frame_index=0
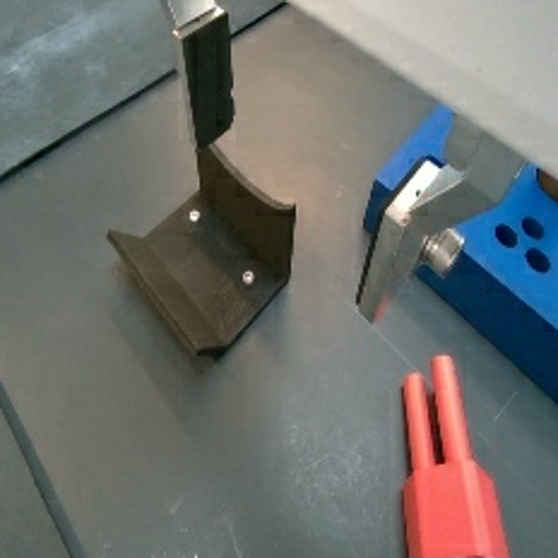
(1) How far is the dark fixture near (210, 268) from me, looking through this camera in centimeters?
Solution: 33.8 cm.
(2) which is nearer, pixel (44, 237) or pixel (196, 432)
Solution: Pixel (196, 432).
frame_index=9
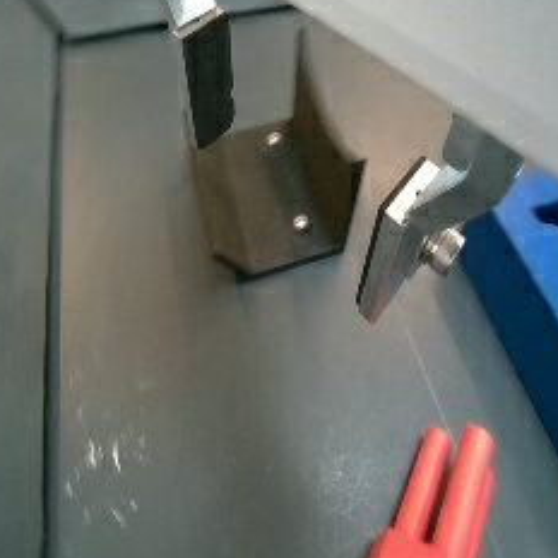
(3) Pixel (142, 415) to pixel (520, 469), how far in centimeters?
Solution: 24.2 cm.
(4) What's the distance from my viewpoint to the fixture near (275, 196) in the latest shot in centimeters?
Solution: 31.5 cm.
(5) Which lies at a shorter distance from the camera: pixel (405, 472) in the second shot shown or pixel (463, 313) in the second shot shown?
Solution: Pixel (405, 472) in the second shot shown.
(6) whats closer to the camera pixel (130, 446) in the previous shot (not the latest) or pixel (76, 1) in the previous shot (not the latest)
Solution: Pixel (130, 446) in the previous shot (not the latest).
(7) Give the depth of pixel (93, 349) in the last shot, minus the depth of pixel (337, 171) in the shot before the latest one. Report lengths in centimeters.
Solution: -15.1 cm.
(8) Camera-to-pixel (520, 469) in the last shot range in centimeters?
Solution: 23.9 cm.
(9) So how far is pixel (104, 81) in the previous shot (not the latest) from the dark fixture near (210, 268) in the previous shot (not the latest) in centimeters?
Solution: 23.5 cm.
